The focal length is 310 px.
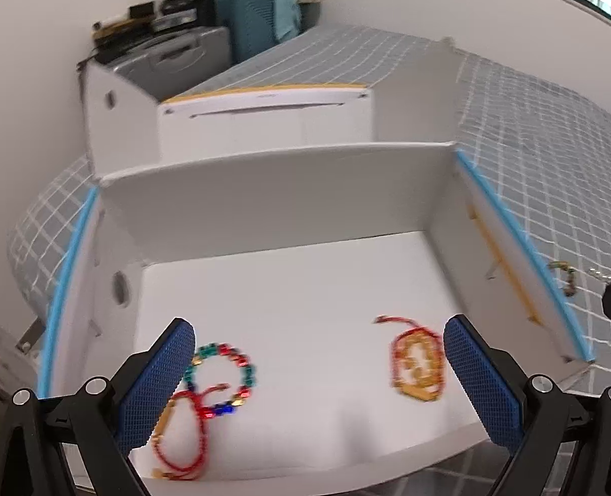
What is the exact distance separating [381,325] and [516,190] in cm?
36.6

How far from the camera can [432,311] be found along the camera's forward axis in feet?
0.930

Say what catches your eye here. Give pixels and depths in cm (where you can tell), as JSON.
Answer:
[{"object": "multicoloured bead bracelet", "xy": [221, 375]}, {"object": "white box", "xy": [280, 204], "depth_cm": 28.5}]

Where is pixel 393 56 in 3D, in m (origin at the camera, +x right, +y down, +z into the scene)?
(0.287, -0.637, 0.859)

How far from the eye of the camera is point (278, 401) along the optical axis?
232mm

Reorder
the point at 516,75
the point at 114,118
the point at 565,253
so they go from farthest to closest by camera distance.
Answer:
1. the point at 516,75
2. the point at 565,253
3. the point at 114,118

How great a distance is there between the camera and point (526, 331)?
0.192m

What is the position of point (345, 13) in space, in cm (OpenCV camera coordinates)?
(15.9, -98.8, 103.0)

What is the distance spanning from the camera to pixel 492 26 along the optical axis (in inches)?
30.70

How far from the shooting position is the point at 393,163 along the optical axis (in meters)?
0.269

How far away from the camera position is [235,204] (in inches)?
10.85

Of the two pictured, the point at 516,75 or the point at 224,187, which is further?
the point at 516,75

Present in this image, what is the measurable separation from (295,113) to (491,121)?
0.516 m

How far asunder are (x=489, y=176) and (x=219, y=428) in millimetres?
525

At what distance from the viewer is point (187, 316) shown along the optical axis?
10.99 inches

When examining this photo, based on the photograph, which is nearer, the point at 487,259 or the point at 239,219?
the point at 487,259

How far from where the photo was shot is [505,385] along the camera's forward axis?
0.065 m

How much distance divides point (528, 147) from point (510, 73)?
54.3 centimetres
